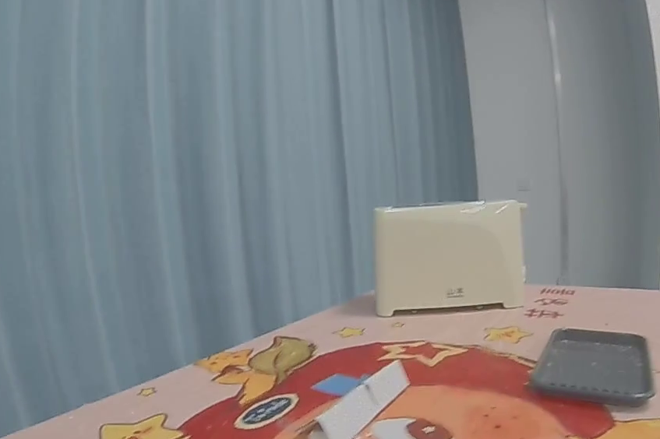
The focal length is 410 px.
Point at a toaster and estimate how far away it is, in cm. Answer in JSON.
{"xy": [442, 254], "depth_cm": 57.6}
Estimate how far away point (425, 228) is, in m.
0.572
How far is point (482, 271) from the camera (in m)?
0.575
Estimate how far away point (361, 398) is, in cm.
31.0
